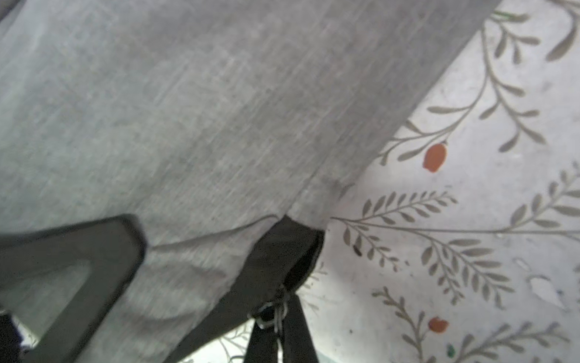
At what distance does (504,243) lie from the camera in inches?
3.66

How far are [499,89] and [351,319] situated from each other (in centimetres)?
10.5

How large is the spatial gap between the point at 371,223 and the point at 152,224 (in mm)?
86

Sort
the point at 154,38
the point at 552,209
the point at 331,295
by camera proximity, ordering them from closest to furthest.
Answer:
1. the point at 154,38
2. the point at 552,209
3. the point at 331,295

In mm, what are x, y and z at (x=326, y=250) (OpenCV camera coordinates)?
(17, 30, 120)

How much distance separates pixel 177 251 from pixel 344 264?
0.075m

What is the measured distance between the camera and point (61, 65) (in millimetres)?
63

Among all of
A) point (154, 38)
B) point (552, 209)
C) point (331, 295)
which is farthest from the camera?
point (331, 295)

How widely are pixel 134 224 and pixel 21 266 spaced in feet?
0.100

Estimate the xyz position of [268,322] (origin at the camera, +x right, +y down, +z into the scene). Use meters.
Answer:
(-0.007, 0.040, 0.078)

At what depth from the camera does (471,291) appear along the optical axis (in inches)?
3.79

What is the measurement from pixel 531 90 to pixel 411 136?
41 millimetres

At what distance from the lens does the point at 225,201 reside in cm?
7.0

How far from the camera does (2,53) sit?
69 mm

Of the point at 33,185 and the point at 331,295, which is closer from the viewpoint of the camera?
the point at 33,185

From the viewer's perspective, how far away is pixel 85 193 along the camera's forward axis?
0.064 metres

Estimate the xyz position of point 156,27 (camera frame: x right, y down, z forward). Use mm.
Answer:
(-35, -37, 62)

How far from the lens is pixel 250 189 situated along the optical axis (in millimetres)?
73

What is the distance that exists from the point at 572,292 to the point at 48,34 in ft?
0.568

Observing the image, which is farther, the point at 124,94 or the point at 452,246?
the point at 452,246

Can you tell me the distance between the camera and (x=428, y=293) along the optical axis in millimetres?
102

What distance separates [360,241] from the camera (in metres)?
0.113
